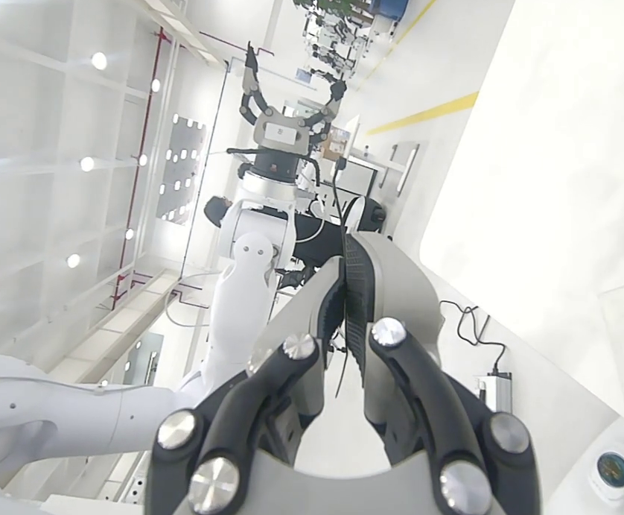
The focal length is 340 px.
If you measured from the camera, would the spot at (433, 327) or the spot at (13, 454) be closer? Reply in plain English.
Answer:
The spot at (433, 327) is nearer the lens.
Order the spot at (596, 412) and the spot at (185, 184) by distance to the camera: which is closest? Reply in plain English.
Answer:
Going with the spot at (596, 412).
Which has more distance from the camera: the spot at (485, 257) or the spot at (164, 47)? Reply in plain English.
Answer:
The farther one is the spot at (164, 47).
